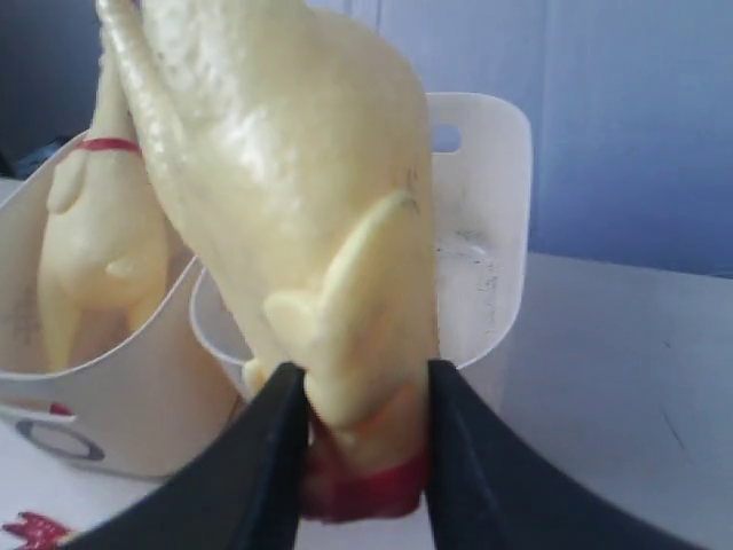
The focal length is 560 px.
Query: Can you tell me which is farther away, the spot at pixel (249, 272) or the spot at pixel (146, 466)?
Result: The spot at pixel (146, 466).
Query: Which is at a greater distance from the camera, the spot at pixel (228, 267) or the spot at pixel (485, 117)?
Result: The spot at pixel (485, 117).
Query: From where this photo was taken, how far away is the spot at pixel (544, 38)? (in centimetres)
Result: 48.0 cm.
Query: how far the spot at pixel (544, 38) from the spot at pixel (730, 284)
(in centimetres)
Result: 24.4 cm.
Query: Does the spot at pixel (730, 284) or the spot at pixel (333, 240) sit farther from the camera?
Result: The spot at pixel (730, 284).
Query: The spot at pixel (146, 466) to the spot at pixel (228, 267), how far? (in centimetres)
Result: 32.7 cm.
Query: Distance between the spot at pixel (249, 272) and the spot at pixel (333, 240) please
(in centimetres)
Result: 1.9 cm.
